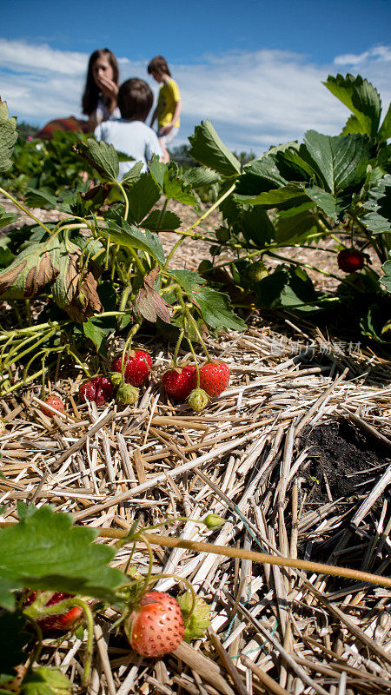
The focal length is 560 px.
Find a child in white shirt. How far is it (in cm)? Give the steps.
Position in the image: (132, 127)
Edge pixels: (120, 180), (132, 78)
Span in the image = sqrt((132 - 120)^2 + (180 - 78)^2) = 103 px
Real span: about 52.9 cm
Depth = focal length * real span / span in the image = 560 * 52.9 / 103 = 287.6 cm
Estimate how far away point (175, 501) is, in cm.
114.5
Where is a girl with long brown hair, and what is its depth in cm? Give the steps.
Position in the image: (101, 88)
Edge pixels: (93, 129), (104, 49)
Span in the image = sqrt((104 - 93)^2 + (129 - 49)^2) = 81 px
Real span: about 49.7 cm
Depth = focal length * real span / span in the image = 560 * 49.7 / 81 = 343.6 cm
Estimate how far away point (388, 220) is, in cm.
143.0
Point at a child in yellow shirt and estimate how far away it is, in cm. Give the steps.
Position in the image: (165, 102)
Edge pixels: (161, 56), (168, 160)
Span in the image = sqrt((168 - 161)^2 + (160 - 56)^2) = 104 px
Real span: about 77.3 cm
Depth = focal length * real span / span in the image = 560 * 77.3 / 104 = 416.2 cm
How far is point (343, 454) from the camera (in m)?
1.241
